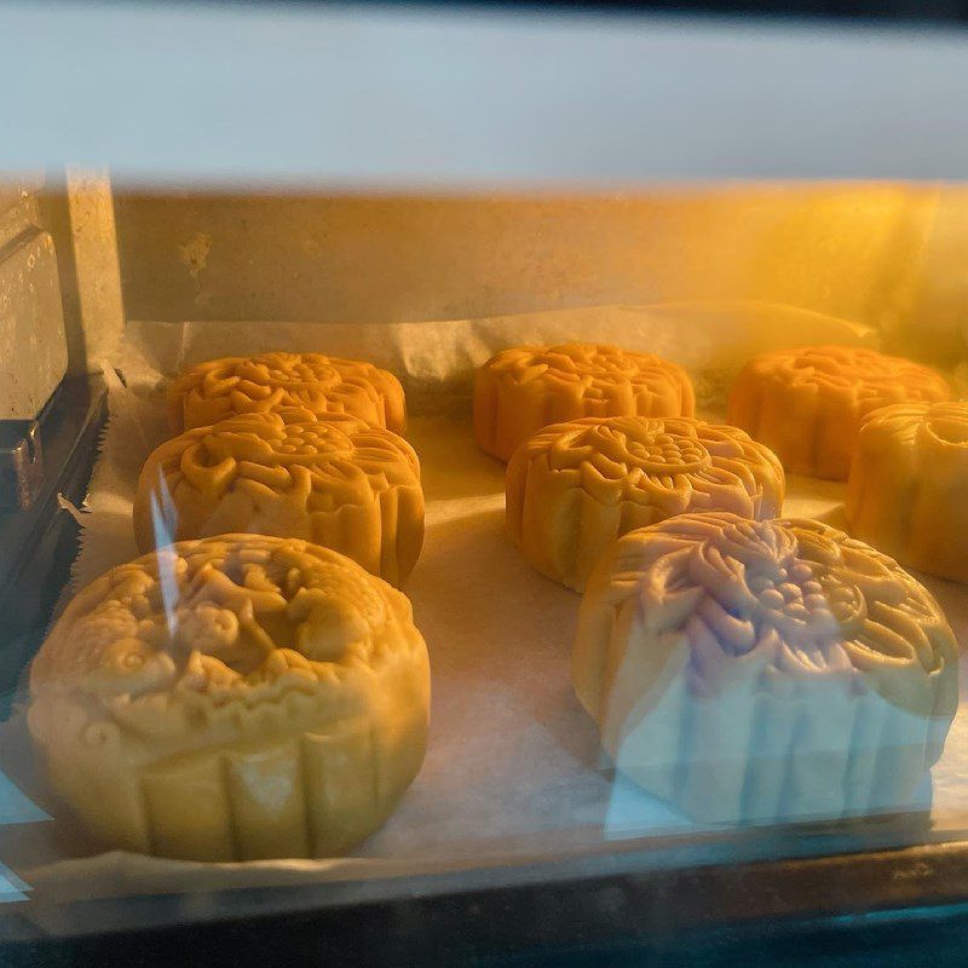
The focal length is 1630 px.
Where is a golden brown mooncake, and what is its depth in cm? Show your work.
Position in the image: (231, 702)
Endpoints: (28, 713), (427, 687)
Size in pixels = √((427 - 28)² + (713 - 687)²) = 400 px
Actual size ≈ 6.8 cm
Depth = focal length × actual size / size in pixels = 1630 × 6.8 / 400 = 27.7 cm
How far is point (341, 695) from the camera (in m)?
0.278
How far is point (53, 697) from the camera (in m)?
0.277
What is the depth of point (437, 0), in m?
0.197
